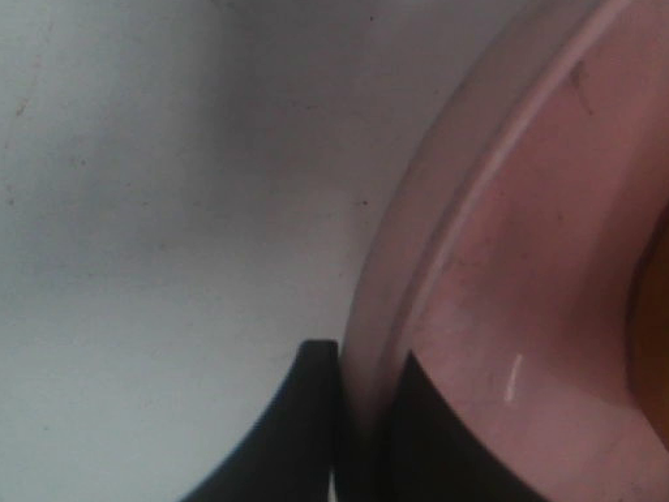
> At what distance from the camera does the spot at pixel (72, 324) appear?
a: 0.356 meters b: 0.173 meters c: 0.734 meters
b: 0.173 meters
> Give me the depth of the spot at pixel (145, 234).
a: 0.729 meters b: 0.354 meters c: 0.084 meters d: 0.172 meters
d: 0.172 meters
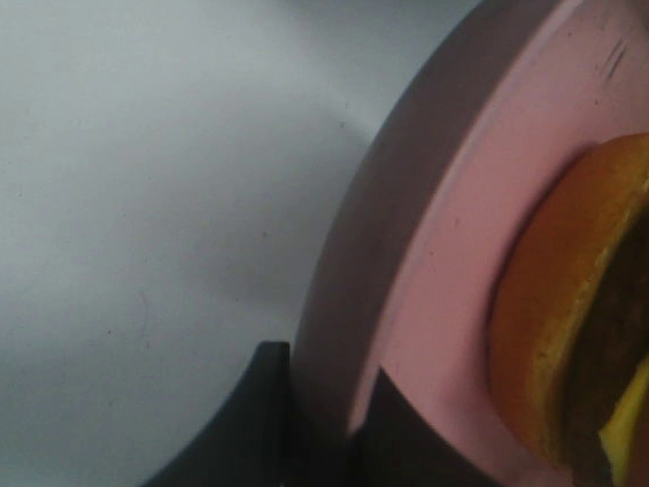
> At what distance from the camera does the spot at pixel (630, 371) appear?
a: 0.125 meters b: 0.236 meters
a: 0.125 meters
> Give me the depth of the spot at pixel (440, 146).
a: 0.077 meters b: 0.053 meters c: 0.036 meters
a: 0.077 meters
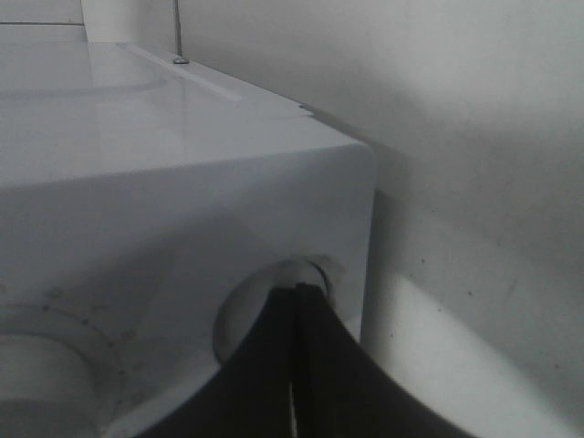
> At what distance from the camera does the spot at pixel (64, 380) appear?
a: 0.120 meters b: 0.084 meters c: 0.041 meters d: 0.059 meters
b: 0.084 meters
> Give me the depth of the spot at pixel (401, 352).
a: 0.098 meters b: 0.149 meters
b: 0.149 meters
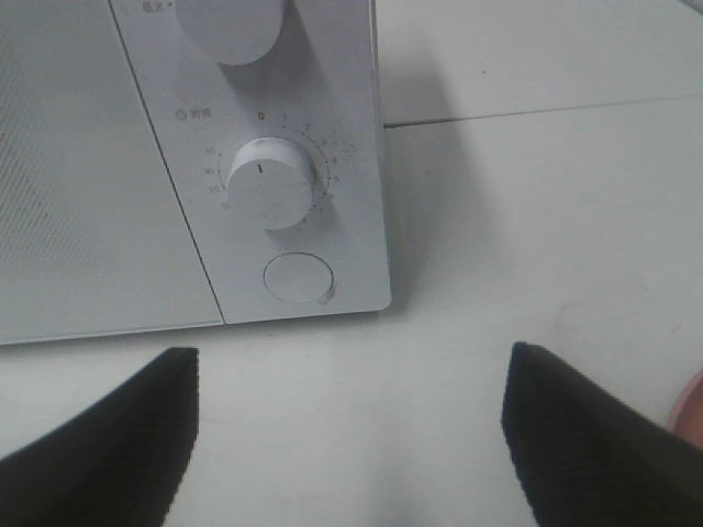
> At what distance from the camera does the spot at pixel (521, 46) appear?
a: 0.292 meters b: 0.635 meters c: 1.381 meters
b: 0.635 meters
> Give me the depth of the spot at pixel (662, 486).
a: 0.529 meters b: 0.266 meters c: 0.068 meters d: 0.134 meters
c: 0.068 meters
